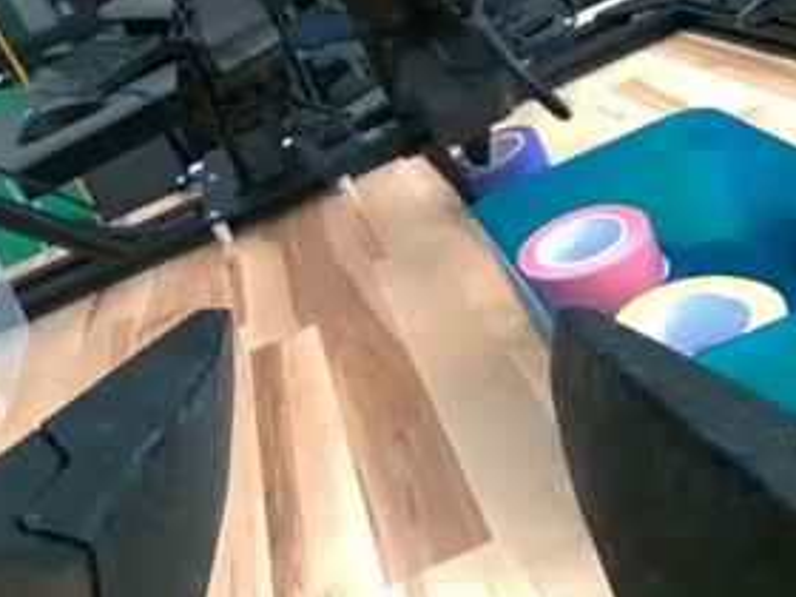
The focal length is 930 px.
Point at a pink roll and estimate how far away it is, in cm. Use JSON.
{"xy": [589, 260], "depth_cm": 35.8}
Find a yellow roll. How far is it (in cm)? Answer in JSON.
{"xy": [695, 311], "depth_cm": 33.6}
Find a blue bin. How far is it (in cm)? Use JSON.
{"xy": [766, 214], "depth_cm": 41.7}
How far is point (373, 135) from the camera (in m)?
0.578
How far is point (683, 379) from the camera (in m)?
0.085
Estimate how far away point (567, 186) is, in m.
0.450
